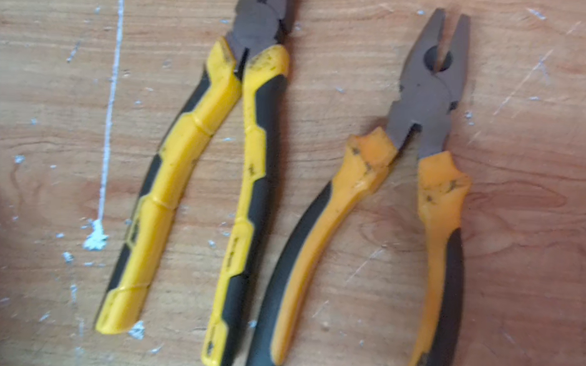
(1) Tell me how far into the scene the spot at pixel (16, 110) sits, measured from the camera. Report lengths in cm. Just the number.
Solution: 22.9
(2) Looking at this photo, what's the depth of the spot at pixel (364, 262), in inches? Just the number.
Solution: 6.7
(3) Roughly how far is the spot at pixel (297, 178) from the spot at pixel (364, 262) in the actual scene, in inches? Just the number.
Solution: 1.8
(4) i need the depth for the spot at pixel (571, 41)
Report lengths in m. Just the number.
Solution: 0.167
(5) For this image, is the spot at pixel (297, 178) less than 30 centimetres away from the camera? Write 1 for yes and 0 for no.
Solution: 1
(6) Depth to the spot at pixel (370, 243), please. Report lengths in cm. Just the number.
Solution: 17.1
